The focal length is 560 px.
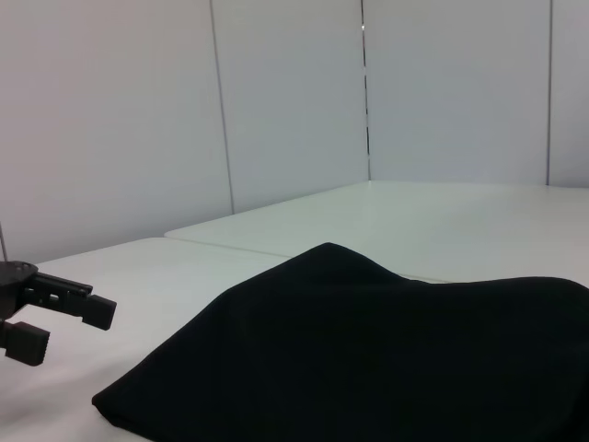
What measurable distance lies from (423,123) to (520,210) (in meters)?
0.38

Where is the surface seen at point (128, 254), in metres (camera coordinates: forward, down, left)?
(0.766, 0.044, 0.235)

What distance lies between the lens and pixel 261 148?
42.71 inches

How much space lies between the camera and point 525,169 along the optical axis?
41.61 inches

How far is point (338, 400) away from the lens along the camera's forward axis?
0.33 m

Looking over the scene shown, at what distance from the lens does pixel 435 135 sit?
1168 mm

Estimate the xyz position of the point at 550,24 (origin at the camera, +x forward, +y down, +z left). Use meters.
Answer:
(0.970, -0.341, -0.432)

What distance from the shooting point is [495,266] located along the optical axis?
0.58m

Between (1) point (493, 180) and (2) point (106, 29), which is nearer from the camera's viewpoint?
(2) point (106, 29)

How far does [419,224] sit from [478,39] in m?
0.46

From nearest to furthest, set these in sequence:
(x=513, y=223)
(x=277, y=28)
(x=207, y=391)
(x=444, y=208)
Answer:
(x=207, y=391) → (x=513, y=223) → (x=444, y=208) → (x=277, y=28)

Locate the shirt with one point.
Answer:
[386,350]

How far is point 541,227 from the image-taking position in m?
0.73

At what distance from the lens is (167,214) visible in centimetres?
96.5

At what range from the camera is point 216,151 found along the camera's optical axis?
101.5 cm

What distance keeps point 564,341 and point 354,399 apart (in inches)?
5.81

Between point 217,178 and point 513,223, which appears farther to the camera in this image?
point 217,178

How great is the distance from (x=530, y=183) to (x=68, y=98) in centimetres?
81.6
